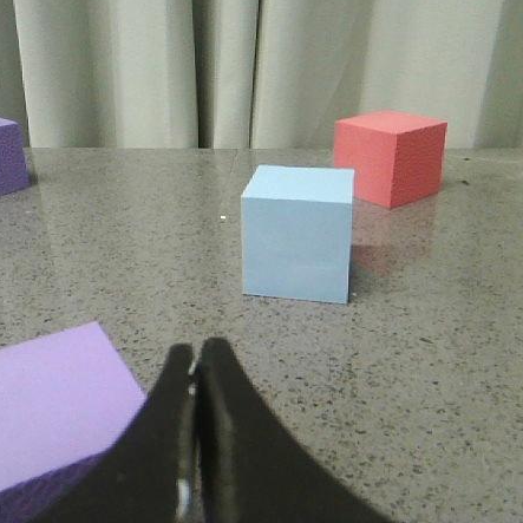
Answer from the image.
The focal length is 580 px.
Q: Which side of the photo is the red block located at (392, 148) on, right or left?
A: Right
Q: Does a leftward nudge carry the lilac cube located at (14, 422) toward the centre or away from the centre of the image?
A: Away from the centre
Q: Claim one: the lilac cube located at (14, 422) sits left of the red block located at (392, 148). Claim two: the lilac cube located at (14, 422) sits right of the red block located at (392, 148). Which claim is true, the second claim or the first claim?
A: The first claim
Q: To touch the lilac cube located at (14, 422), would the camera have to travel farther than the red block located at (392, 148) is from it?
A: No
